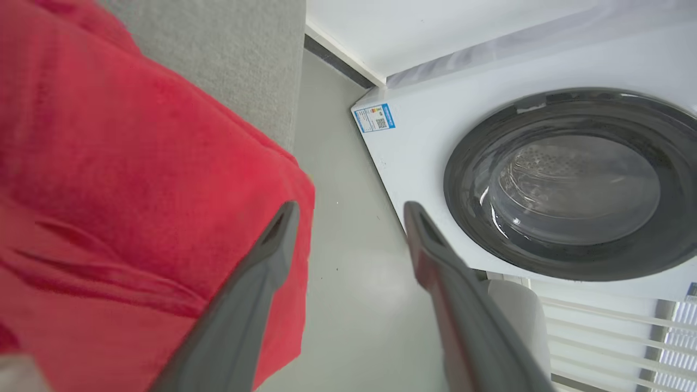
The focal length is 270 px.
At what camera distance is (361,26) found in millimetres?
552

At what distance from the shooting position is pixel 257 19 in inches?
7.29

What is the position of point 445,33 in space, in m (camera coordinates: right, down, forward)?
(0.202, -0.330, 0.540)

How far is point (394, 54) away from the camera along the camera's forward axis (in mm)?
623

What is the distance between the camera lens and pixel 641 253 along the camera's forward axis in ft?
1.591

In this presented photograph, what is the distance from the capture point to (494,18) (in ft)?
1.594

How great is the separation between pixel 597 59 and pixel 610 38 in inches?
1.13

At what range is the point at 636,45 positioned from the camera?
1.069ft

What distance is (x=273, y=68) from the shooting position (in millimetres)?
206

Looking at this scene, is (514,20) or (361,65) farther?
(361,65)

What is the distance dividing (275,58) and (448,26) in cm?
46.5

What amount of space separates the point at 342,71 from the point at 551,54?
437mm

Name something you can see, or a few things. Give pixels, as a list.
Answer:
- pale floor [348, 283]

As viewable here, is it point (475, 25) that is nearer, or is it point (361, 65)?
point (475, 25)

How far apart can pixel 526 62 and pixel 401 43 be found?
0.274 metres

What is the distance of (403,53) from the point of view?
61.6 cm

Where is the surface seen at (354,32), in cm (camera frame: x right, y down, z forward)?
(1.7, -35.0, 57.2)
